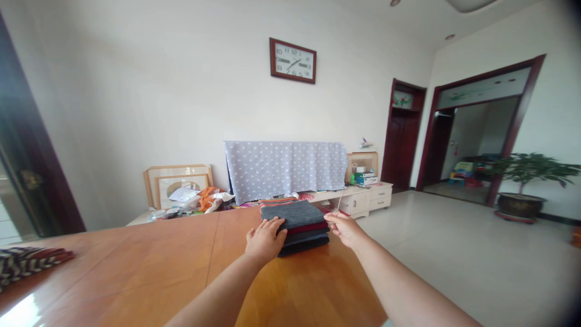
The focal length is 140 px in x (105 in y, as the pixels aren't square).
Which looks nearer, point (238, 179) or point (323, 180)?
point (238, 179)

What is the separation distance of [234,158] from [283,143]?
488mm

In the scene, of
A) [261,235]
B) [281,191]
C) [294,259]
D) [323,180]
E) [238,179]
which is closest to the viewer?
[261,235]

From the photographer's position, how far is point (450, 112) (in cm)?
284.5

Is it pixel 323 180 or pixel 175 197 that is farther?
pixel 323 180

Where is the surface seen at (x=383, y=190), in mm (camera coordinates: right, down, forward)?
(1291, 421, 2037)

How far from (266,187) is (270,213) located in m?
0.968

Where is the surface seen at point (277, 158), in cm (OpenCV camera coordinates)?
(-14.5, -11.9, 140.8)

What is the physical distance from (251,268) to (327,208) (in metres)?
1.766

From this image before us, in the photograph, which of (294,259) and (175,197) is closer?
(294,259)

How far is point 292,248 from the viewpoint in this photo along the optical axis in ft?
1.459

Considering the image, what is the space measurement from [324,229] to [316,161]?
3.860ft

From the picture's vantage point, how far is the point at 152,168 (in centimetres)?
131.4

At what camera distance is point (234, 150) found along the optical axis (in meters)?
1.232

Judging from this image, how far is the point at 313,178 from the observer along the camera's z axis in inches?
64.64

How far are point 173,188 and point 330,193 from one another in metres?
1.728

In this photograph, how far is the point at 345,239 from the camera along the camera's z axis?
1.264ft

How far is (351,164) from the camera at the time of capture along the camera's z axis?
2157 mm

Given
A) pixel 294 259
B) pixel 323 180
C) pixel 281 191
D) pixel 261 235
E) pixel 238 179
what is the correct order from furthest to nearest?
pixel 323 180 > pixel 281 191 > pixel 238 179 > pixel 294 259 > pixel 261 235

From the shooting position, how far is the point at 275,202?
0.694 meters

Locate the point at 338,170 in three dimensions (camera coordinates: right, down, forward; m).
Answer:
(0.573, 0.041, 1.789)

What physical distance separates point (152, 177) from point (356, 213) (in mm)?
2268

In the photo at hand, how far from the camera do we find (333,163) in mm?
1705
